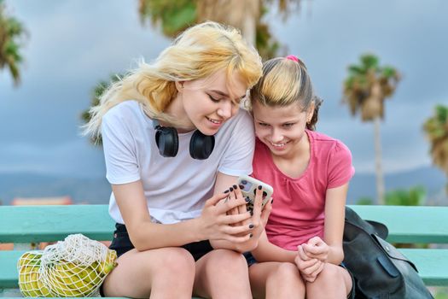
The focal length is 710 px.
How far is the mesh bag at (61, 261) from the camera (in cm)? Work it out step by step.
Opposite edges: (17, 264), (116, 264)
Physical size: about 37.1 cm
Size in pixels = 116 - 17 = 99 px
Distance = focal length * physical size / size in pixels = 710 * 37.1 / 99 = 266.1 cm
